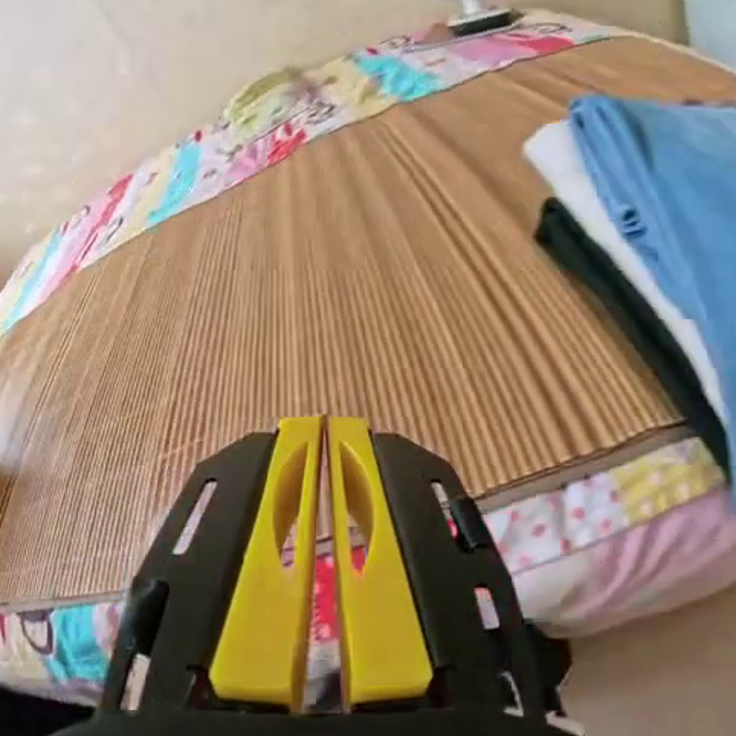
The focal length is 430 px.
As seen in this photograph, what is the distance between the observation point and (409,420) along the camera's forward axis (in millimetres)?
316

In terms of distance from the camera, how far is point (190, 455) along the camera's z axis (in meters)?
0.37

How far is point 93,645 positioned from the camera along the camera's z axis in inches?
10.99

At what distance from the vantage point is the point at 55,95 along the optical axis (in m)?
1.05

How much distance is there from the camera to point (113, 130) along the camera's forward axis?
1.19 meters

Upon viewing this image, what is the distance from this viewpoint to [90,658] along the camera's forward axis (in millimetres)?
275

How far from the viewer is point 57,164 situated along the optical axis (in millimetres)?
1205

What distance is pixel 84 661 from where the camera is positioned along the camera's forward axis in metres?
0.28

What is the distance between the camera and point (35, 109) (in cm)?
105.4
